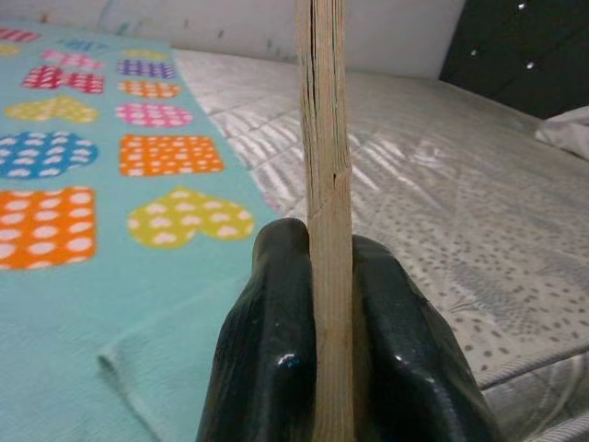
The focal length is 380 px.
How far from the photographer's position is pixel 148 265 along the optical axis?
1.066ft

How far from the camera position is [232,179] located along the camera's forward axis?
1.633ft

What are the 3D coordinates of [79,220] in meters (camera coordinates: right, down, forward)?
(-0.214, 0.001, 0.364)

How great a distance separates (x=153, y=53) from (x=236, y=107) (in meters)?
0.445

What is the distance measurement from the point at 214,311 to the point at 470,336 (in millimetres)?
221

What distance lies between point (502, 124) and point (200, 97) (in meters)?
0.916

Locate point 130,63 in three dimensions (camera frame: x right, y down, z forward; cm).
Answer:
(-41.5, -38.2, 91.7)

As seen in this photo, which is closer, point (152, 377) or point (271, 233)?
point (271, 233)

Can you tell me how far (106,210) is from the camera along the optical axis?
0.387 metres

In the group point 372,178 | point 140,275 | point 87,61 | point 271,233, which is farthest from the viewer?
point 87,61

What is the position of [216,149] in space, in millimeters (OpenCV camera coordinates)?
(-126, -107, 576)

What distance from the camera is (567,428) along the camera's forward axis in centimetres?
32.7

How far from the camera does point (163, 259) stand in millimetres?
335

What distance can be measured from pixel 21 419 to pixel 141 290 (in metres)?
0.110

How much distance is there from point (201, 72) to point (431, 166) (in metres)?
0.673

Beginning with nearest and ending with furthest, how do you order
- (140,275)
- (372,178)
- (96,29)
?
1. (140,275)
2. (372,178)
3. (96,29)

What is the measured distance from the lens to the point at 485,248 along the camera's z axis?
1.508ft

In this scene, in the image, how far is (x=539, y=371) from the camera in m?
0.309

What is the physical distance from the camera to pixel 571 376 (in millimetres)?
320

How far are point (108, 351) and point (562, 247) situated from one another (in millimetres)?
543

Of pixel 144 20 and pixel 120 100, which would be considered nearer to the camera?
pixel 120 100

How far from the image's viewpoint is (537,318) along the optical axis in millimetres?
361

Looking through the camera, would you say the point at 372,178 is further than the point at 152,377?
Yes
